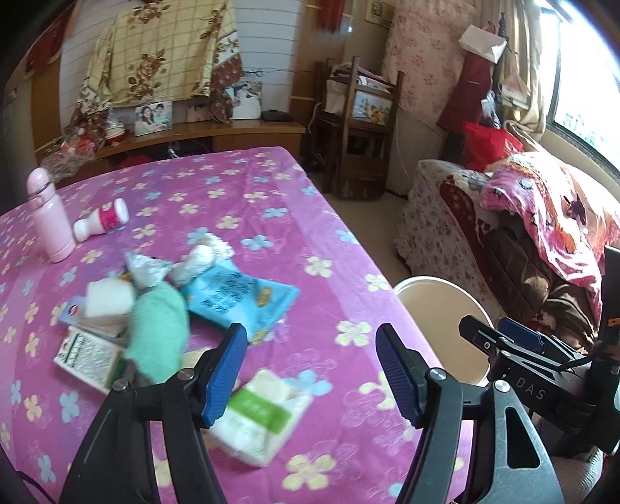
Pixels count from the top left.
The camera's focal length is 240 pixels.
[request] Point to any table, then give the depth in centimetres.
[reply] <271, 202>, 43.2 centimetres
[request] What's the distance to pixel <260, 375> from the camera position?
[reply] about 18.1 centimetres
